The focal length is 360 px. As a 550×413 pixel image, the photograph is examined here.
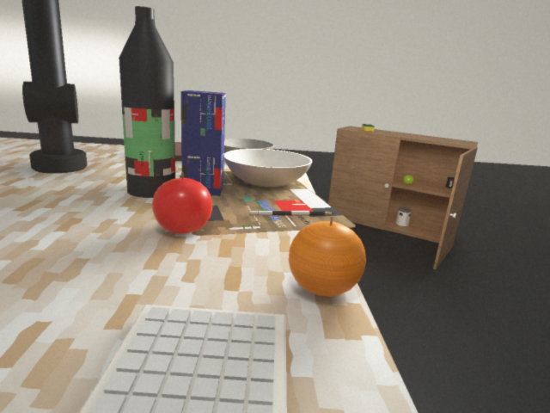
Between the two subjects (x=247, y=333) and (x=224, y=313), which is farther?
(x=224, y=313)

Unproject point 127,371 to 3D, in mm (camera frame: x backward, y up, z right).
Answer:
(-257, -116, -104)

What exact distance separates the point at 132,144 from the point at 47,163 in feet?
0.828

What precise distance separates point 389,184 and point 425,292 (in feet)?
2.823

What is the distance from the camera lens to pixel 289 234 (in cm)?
54.5

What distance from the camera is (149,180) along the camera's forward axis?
0.646m

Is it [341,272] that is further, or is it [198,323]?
[341,272]

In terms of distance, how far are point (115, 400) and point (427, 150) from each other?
2.621 meters

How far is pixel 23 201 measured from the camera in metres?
0.594

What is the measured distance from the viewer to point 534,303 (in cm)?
176.1

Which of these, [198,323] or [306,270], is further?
[306,270]

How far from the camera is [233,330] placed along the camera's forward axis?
0.303m

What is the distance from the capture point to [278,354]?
285 mm

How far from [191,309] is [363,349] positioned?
15.7 centimetres

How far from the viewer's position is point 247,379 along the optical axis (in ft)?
0.849

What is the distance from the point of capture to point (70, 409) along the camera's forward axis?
0.796 feet

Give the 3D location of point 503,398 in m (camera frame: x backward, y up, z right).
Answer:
(-1.190, -0.626, 0.744)

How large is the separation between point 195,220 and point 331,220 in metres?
0.200

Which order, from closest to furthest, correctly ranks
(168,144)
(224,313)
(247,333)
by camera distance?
(247,333) → (224,313) → (168,144)

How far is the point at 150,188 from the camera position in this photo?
25.61 inches

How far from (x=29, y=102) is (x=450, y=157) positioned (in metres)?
2.426

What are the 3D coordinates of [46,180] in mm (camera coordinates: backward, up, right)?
(-712, 51, -445)

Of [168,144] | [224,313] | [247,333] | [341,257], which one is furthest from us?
[168,144]
